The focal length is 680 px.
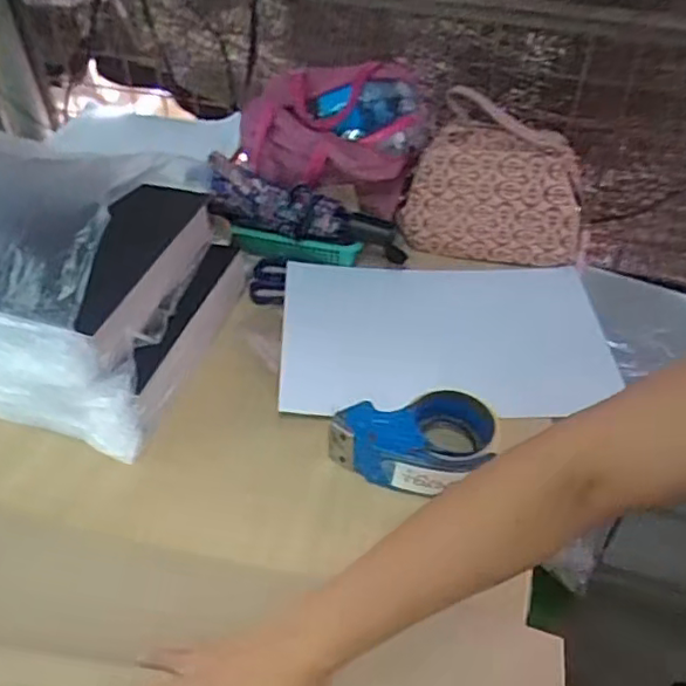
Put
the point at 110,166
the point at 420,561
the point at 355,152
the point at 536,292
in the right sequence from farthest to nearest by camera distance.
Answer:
the point at 536,292 → the point at 355,152 → the point at 110,166 → the point at 420,561

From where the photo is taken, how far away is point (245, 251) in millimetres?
930

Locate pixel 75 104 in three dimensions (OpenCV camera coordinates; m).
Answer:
(-0.488, -0.434, 1.246)

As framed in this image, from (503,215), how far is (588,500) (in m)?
0.588

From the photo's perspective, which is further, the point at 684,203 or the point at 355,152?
the point at 684,203

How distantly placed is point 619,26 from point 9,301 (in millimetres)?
776

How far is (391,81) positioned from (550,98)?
26.6cm

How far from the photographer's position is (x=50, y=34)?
3.655 feet

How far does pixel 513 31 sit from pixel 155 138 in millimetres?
580

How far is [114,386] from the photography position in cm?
67.6

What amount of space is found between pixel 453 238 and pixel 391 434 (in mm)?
386

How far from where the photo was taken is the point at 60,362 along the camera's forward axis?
64.9cm

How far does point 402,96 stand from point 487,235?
8.85 inches

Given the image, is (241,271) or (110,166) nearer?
(110,166)

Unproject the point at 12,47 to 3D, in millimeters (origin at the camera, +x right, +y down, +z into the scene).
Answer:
(-510, -456, 1055)

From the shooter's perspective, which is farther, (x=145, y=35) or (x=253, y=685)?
(x=145, y=35)

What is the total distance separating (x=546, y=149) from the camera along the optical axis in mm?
901

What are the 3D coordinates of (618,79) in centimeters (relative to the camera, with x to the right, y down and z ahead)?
(38.1, -36.5, 94.6)

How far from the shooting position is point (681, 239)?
3.499 ft

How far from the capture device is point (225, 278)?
0.894 m

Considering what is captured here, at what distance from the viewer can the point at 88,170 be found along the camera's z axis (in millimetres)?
800

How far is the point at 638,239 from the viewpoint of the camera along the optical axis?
1.079 meters

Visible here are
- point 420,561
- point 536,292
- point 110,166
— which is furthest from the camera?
point 536,292
